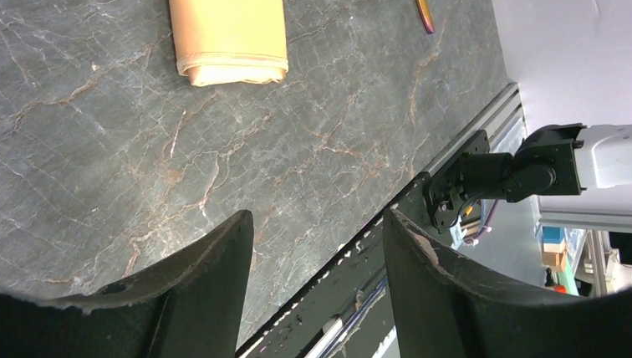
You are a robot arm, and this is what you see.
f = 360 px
Question: Distance of the spot at pixel (245, 310) from the lens?
Answer: 27.3 centimeters

Question: How much is the distance from the spot at pixel (316, 347) to the spot at pixel (371, 133)?
Answer: 21.3 centimeters

Question: Find the real distance, not the image one, between the spot at pixel (12, 45) and the spot at pixel (623, 123).
Answer: 80.9 centimeters

Question: Tell me the distance between the camera and the spot at pixel (12, 45).
Answer: 18.1 centimeters

Question: Please give distance of the spot at pixel (421, 12) from the spot at pixel (247, 47).
Answer: 29.7 centimeters

Question: Which object lies further away from the lens, the spot at pixel (623, 123) or the spot at pixel (247, 47)?
Answer: the spot at pixel (623, 123)

